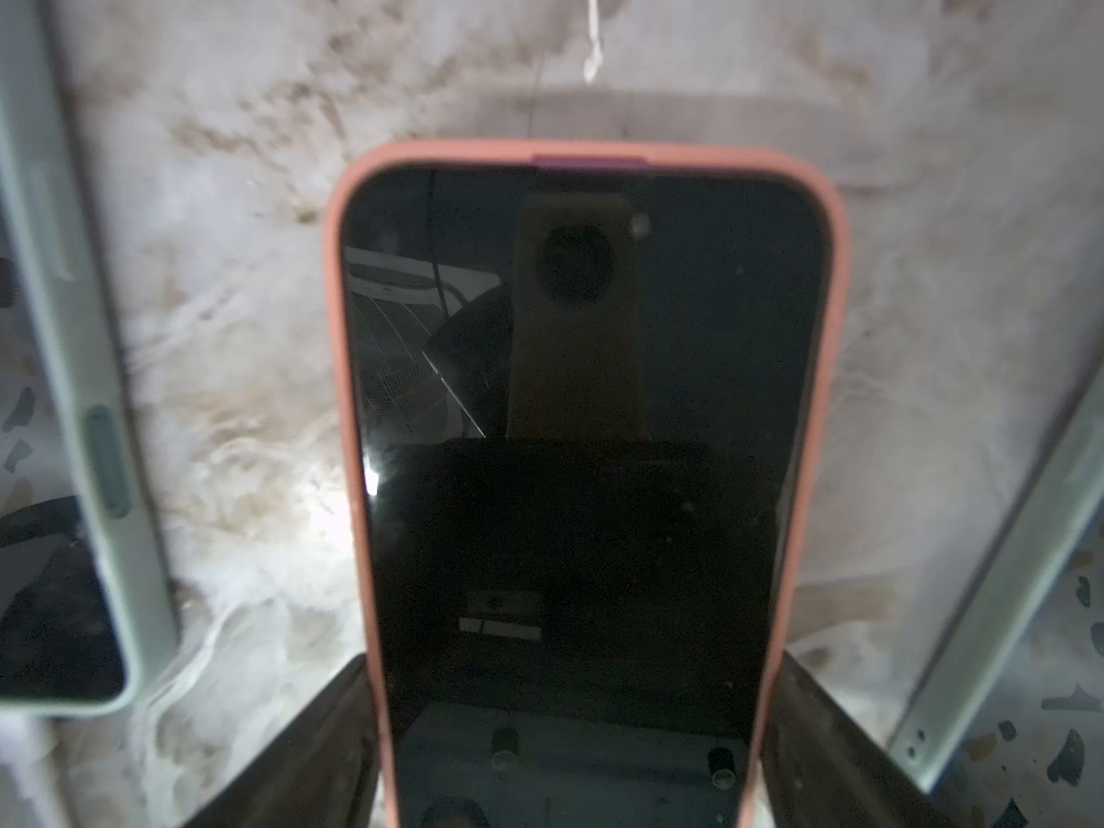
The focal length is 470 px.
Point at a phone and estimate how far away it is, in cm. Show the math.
Location: (488, 383)
Edges: (348, 484), (811, 484)
Apparent span = 811 − 348 = 463 px
Physical span ≈ 7.5 cm
Distance = focal length × physical span / apparent span = 470 × 7.5 / 463 = 7.6 cm
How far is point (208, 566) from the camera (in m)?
0.102
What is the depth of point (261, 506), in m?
0.098
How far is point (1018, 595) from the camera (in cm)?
8.9
